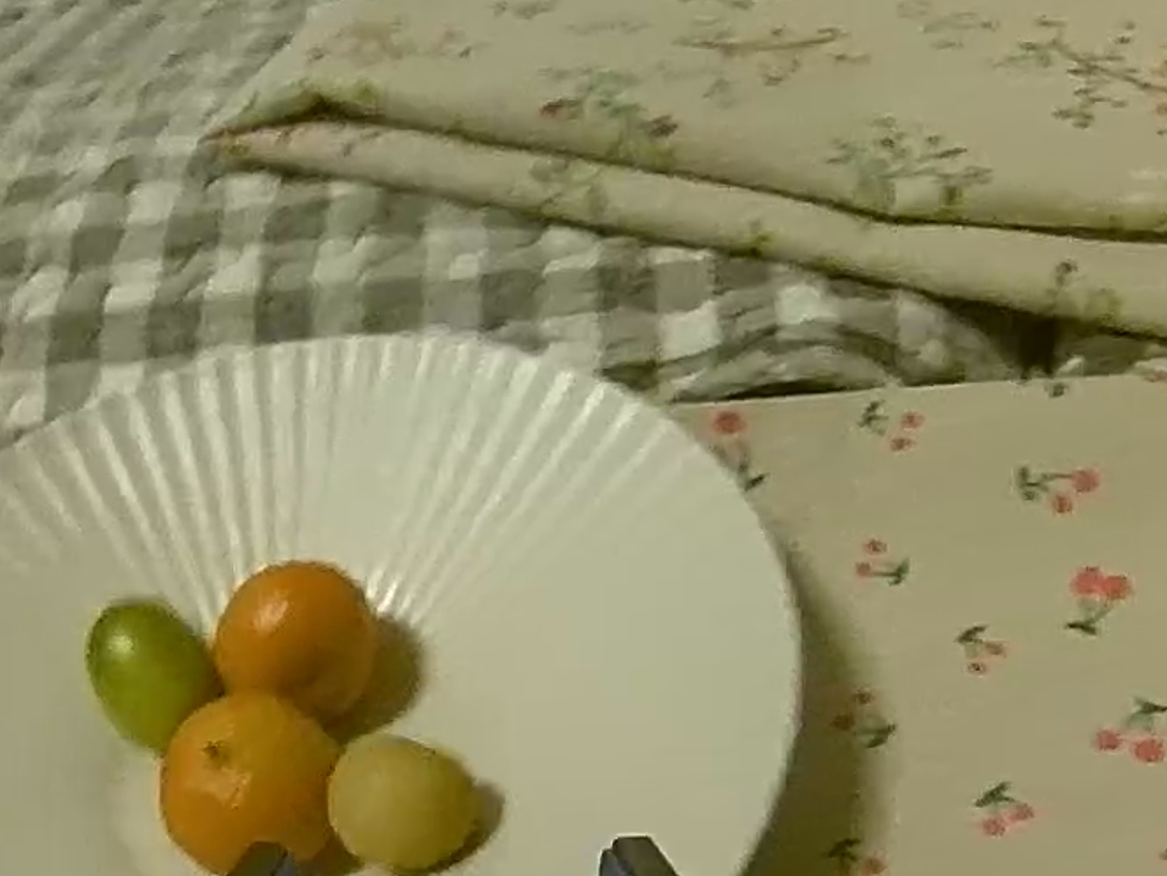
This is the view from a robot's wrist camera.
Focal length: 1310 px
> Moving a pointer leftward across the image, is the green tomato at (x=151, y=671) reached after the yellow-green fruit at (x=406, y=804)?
yes
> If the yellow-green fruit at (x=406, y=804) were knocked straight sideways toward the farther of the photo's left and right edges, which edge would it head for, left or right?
right
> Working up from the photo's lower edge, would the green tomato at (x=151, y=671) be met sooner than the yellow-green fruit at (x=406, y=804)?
no
